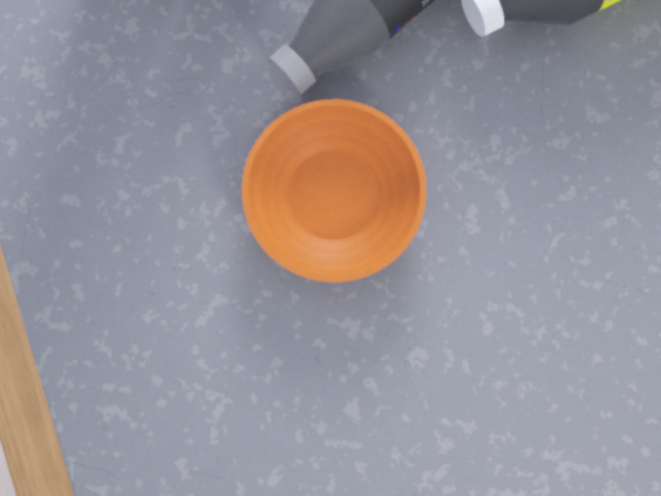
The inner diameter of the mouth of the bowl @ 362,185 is 0.105 m.
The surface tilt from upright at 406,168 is 39 deg.
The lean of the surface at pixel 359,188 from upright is 90 deg.
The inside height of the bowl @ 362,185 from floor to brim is 0.025 m.
